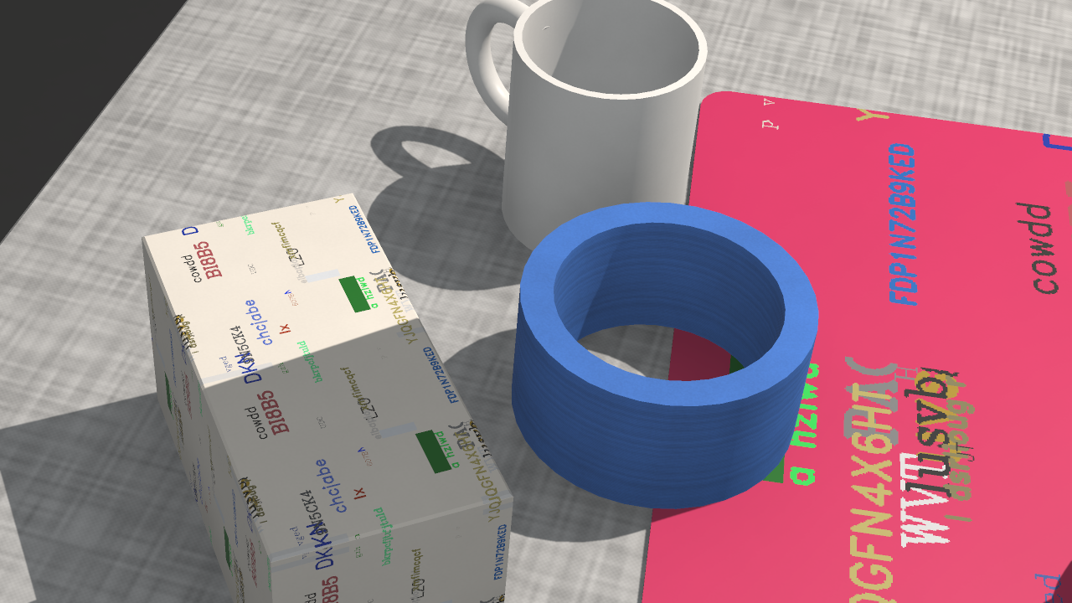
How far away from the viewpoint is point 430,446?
526 mm

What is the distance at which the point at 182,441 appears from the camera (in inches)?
23.62

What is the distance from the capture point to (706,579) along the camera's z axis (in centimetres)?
58.9

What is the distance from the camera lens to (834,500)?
61.7 centimetres

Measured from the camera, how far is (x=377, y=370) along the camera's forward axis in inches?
21.54

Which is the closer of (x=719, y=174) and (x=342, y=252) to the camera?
(x=342, y=252)

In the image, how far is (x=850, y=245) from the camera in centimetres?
71.3

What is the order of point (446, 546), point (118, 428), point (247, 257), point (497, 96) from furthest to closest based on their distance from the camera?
1. point (497, 96)
2. point (118, 428)
3. point (247, 257)
4. point (446, 546)

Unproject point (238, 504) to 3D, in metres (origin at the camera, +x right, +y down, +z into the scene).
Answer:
(-0.083, 0.056, 0.522)

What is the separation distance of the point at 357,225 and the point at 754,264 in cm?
13.6

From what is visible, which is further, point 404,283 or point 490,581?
point 404,283

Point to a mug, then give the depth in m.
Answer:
(580,128), 0.654 m

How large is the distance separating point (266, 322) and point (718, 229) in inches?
6.56

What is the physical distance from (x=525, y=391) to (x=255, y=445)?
120 mm

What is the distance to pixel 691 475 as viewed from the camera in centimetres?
59.9

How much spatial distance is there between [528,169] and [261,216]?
0.123 meters

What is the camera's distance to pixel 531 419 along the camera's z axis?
24.31 inches

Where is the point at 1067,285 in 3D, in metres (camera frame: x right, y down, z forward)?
(0.199, -0.006, 0.704)
